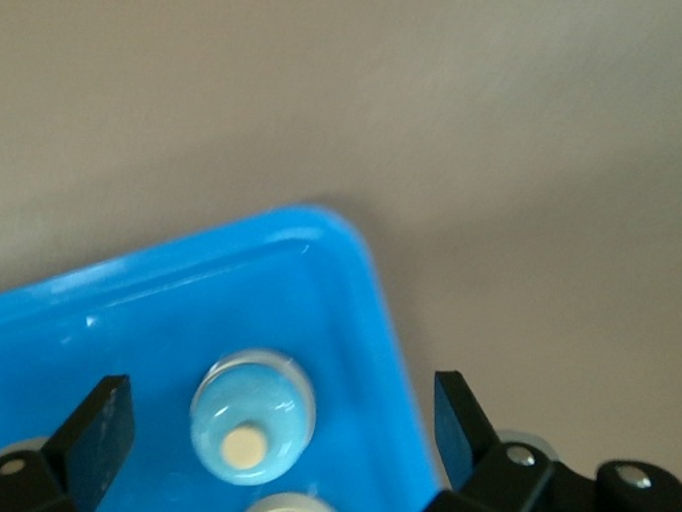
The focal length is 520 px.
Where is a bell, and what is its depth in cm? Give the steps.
Position in the image: (251, 414)
Opposite edges: (252, 349), (252, 484)
Size in the image = 484 − 349 = 135 px
Actual size ≈ 6.4 cm
Distance from the camera = focal length × actual size ÷ size in the image = 520 × 6.4 ÷ 135 = 24.7 cm
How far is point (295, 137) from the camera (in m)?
0.28
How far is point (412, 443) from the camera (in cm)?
25.3
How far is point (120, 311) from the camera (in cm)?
27.9
